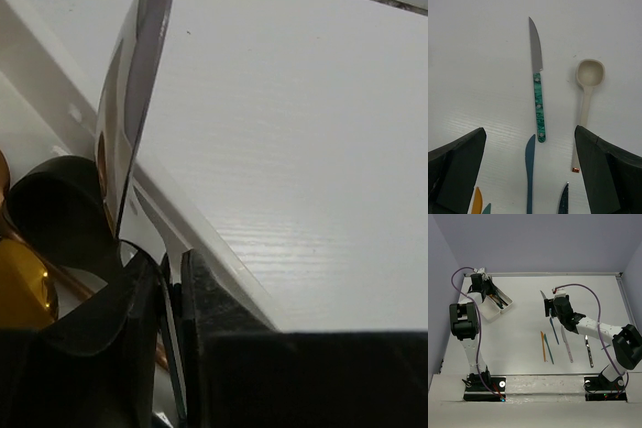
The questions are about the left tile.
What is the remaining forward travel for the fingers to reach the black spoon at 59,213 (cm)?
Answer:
2.1 cm.
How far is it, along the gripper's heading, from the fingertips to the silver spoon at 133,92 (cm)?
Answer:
0.7 cm.
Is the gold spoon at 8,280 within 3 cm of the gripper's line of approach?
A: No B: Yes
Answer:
A: No
